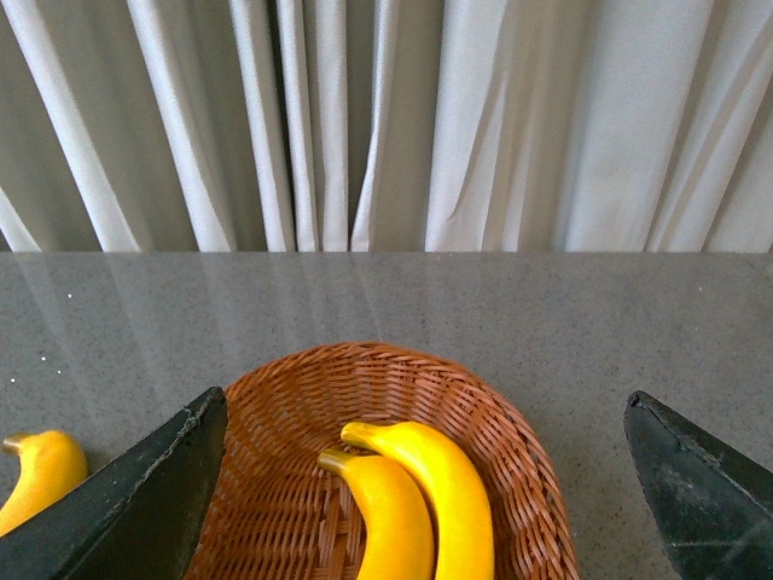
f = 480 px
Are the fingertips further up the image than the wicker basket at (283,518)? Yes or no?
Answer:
Yes.
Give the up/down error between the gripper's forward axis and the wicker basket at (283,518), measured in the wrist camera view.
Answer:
Shift 8.8 inches down to line up.
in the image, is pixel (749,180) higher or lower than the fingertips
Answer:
In the image, pixel (749,180) appears higher than the fingertips.
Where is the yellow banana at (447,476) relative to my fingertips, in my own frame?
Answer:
1.2 inches to the right, 7.1 inches down and 5.1 inches forward in the gripper frame.
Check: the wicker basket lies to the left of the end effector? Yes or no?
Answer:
yes
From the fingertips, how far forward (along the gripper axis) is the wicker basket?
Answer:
Around 5.1 inches forward.
